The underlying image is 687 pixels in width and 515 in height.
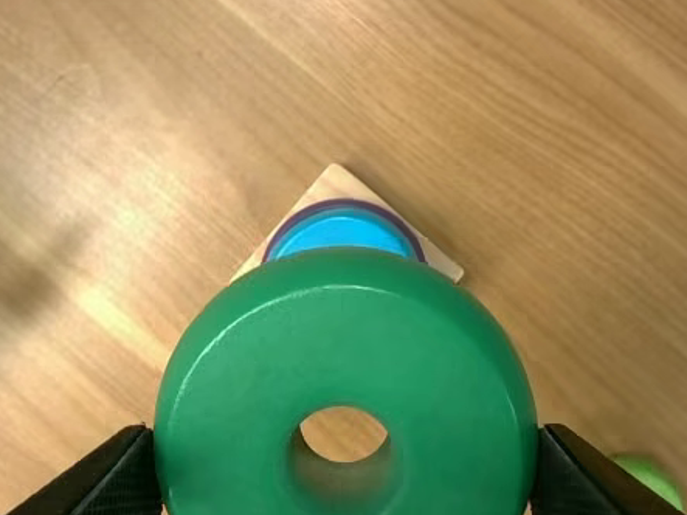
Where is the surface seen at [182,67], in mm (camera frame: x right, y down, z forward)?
(-83, -98, 307)

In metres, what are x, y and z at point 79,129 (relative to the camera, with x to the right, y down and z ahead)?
(-0.136, -0.066, 0.308)

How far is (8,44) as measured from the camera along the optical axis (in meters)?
0.306

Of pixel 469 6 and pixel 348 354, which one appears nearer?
pixel 348 354

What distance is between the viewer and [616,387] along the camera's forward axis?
0.313 meters

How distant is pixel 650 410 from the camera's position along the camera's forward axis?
0.313 metres

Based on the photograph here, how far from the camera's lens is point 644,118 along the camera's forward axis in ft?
1.006

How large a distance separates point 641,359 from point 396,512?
0.891 feet

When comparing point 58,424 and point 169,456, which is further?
point 58,424

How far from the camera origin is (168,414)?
3.28 inches

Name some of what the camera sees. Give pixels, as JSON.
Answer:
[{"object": "light green ring", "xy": [649, 481]}, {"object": "dark green ring", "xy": [231, 394]}]

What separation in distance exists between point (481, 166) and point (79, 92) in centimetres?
21.1

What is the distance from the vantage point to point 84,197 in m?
0.310

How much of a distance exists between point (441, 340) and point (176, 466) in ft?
0.134

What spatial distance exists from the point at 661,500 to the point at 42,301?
310 mm

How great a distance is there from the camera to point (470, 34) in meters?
0.305

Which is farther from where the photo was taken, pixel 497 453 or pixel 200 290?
pixel 200 290

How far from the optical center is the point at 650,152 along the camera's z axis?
307mm
